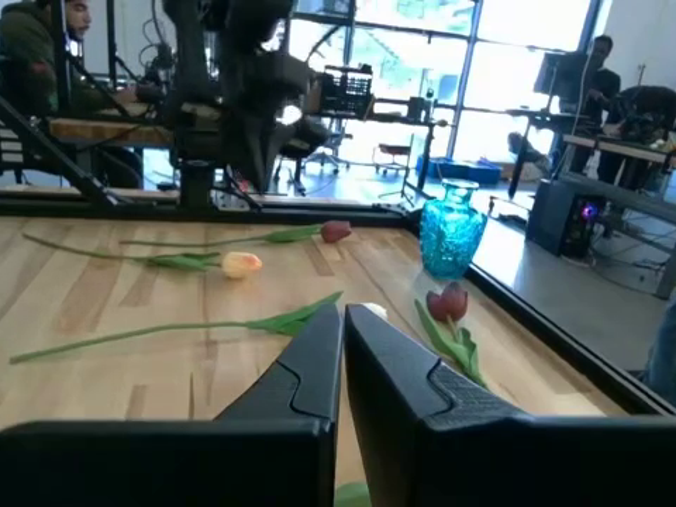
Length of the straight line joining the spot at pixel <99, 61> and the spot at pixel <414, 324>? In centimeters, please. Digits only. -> 274.3
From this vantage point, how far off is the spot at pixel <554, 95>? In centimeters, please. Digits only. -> 370.6
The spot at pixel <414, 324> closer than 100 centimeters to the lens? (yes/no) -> Yes
